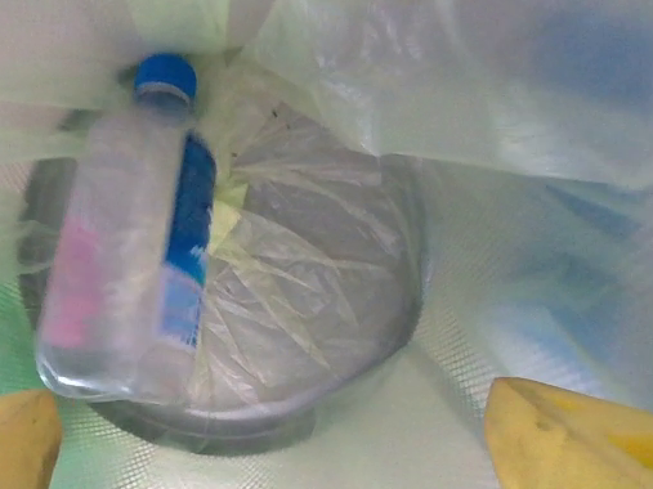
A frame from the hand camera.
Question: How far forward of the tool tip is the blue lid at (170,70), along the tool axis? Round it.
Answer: 7 in

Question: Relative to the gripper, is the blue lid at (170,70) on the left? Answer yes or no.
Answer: Yes

